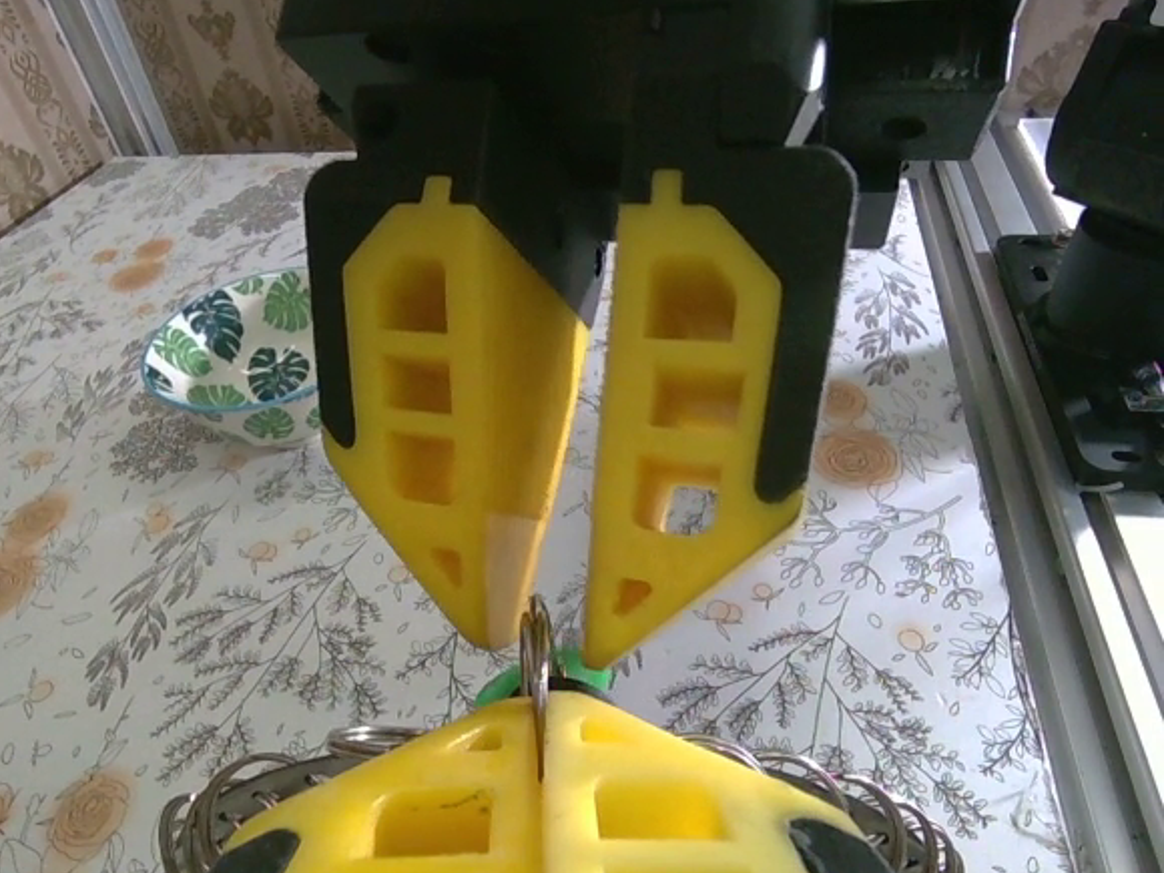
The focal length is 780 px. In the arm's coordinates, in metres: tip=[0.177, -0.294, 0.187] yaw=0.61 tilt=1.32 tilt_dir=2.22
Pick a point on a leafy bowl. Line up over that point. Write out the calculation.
Leafy bowl: at (237, 358)
Going straight down, the gripper lands: below the picture
Gap right in the picture ~ -0.182 m
Gap up in the picture ~ 0.309 m
Picture right, in the arm's axes = (cos(yaw), sin(yaw)) = (cos(0.61), sin(0.61)) = (0.820, 0.573)
Picture up, in the arm's axes = (-sin(yaw), cos(yaw)) = (-0.573, 0.820)
Move = gap right * picture right + gap up * picture up = -0.182 * (0.820, 0.573) + 0.309 * (-0.573, 0.820) = (-0.326, 0.149) m
Target = tip + move = (0.177, -0.294) + (-0.326, 0.149) = (-0.149, -0.145) m
Length of the move = sqrt((-0.326)**2 + 0.149**2) = 0.358 m
Lined up before the move (within 0.02 m)? 0.358 >= 0.02, so no
